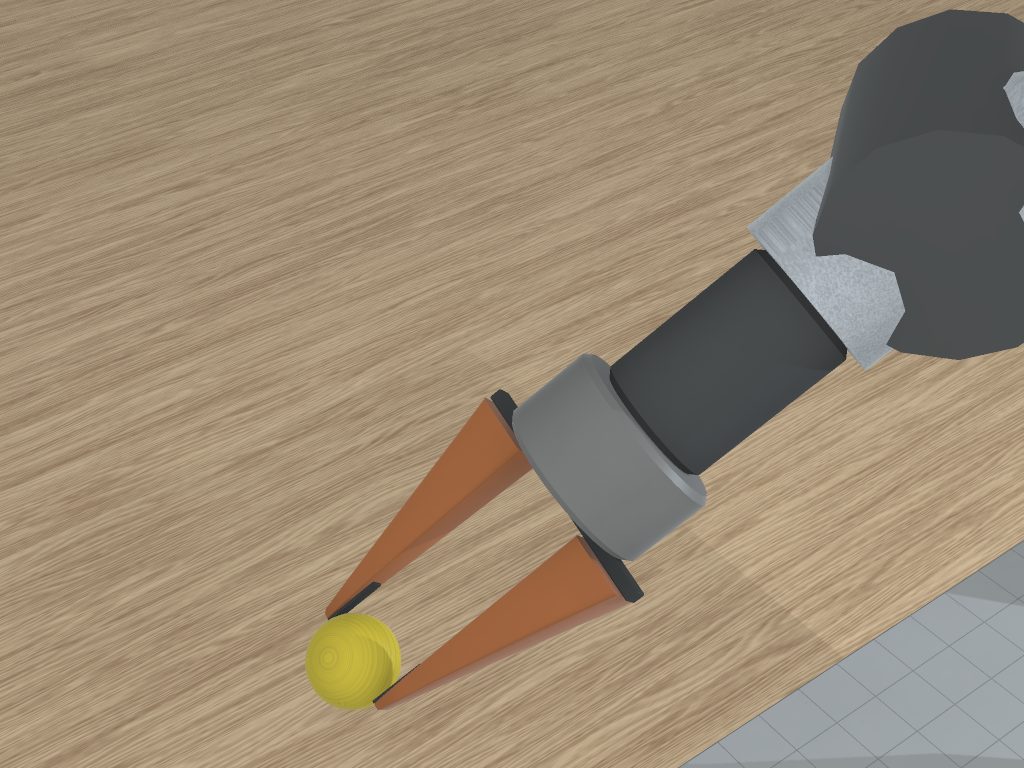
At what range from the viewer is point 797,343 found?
507 mm

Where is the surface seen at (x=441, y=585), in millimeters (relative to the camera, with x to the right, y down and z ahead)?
(-111, 318, 2172)

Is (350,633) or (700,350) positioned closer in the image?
(700,350)

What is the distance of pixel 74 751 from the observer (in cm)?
195.1

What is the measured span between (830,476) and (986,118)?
1923 millimetres

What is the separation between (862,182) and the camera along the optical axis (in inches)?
18.63

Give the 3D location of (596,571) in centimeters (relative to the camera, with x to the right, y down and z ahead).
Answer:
(3.2, 7.1, 52.5)

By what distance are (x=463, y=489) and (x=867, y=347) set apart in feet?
0.555

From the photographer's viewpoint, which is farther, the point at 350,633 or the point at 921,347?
the point at 350,633

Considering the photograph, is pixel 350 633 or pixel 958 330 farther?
pixel 350 633

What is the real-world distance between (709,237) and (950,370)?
0.629 metres

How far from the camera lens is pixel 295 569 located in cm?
221.6

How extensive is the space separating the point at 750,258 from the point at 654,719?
151.9 cm

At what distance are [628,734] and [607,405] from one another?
1500 mm

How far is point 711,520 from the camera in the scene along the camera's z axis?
2258mm

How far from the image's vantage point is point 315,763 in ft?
6.279

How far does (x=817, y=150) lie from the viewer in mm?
3224

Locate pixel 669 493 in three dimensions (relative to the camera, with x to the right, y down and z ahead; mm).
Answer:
(59, 41, 515)

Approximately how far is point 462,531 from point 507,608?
1.736 meters

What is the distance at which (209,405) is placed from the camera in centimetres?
256.7

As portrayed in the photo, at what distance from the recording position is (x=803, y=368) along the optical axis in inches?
20.19
